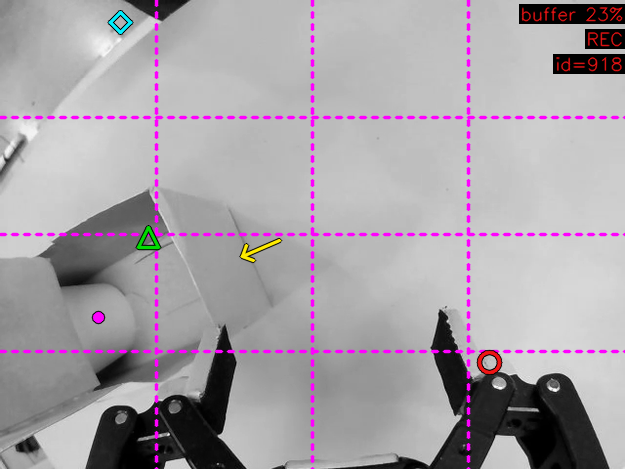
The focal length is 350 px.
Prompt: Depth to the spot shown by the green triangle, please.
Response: 0.244 m

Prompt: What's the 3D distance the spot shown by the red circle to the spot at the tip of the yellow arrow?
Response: 0.170 m

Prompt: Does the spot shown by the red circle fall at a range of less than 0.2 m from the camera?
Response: yes

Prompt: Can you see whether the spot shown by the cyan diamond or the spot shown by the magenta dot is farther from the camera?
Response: the spot shown by the cyan diamond

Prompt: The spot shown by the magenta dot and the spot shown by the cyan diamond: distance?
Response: 1.719 m

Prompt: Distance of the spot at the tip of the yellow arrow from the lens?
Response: 0.234 m

